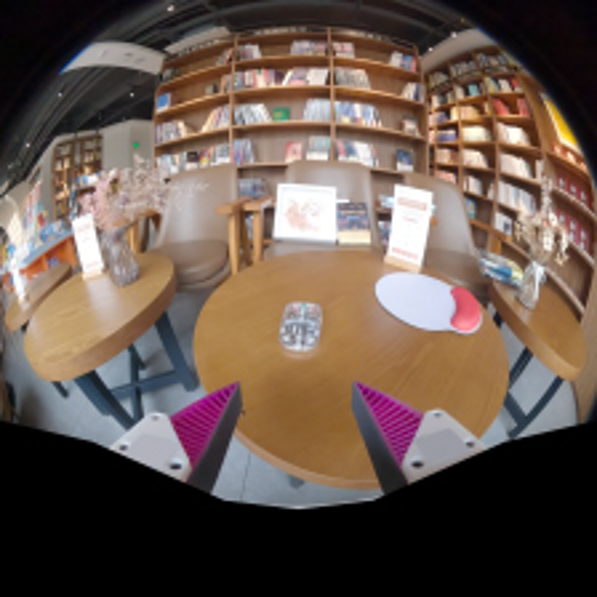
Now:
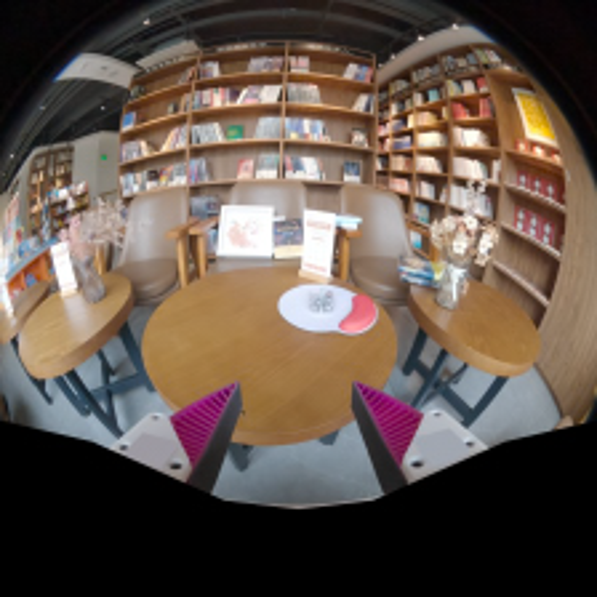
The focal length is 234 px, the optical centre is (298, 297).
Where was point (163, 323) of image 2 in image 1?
[225, 314]
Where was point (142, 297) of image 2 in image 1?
[186, 280]
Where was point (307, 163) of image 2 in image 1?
[360, 149]
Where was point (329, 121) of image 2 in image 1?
[379, 107]
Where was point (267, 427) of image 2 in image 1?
hidden
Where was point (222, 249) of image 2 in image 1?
[279, 231]
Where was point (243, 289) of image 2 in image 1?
[325, 273]
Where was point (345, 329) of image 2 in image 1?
[457, 327]
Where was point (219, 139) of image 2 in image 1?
[265, 120]
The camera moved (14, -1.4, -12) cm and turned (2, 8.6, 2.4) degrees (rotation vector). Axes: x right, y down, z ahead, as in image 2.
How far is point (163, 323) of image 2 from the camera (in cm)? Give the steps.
Same point in image 1: (225, 314)
Lens distortion: too large to triangulate
Depth by eye: about 49.6 cm
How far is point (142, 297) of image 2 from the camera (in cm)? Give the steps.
Same point in image 1: (186, 280)
Lens distortion: too large to triangulate
Depth by eye: about 88.2 cm
